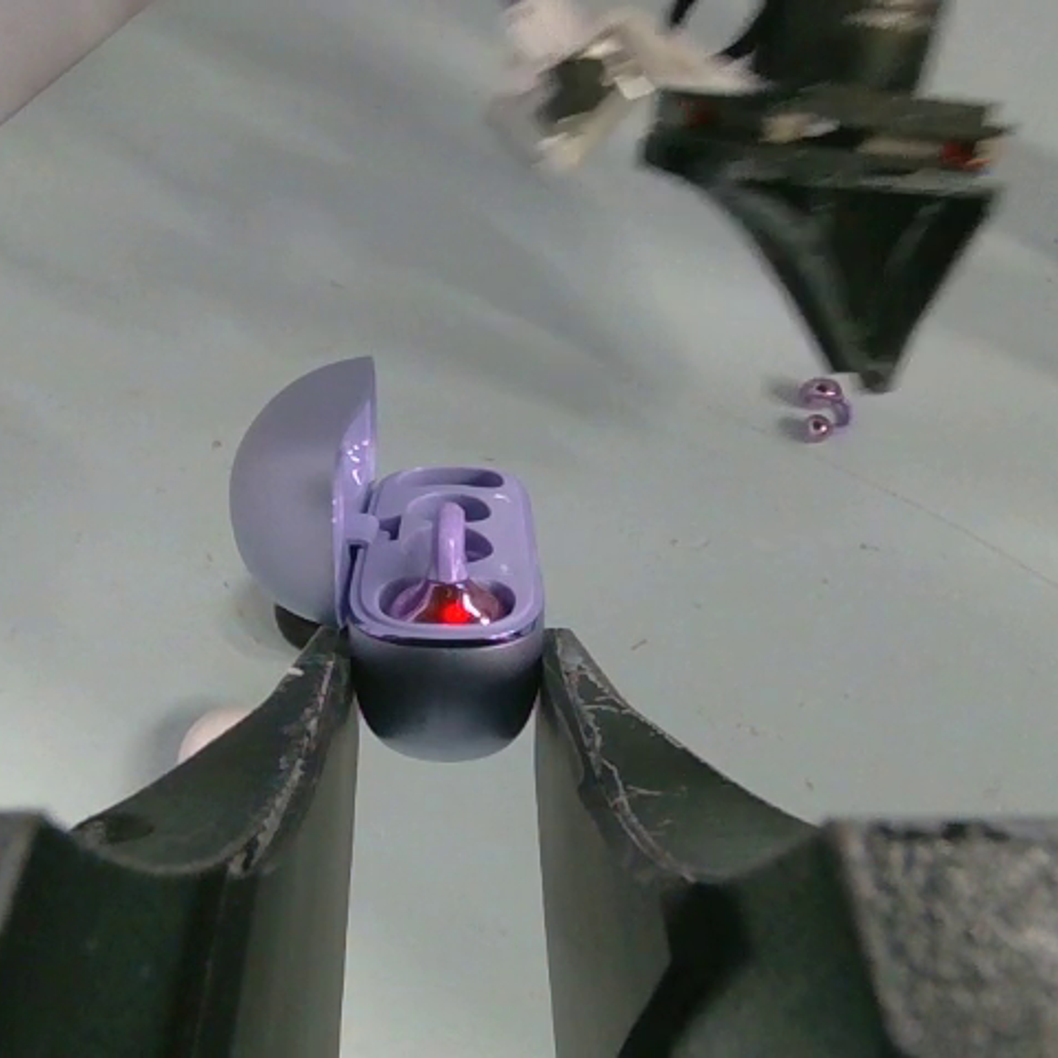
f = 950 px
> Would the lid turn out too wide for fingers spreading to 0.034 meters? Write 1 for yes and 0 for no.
0
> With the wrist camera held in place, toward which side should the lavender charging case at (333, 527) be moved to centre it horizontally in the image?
Right
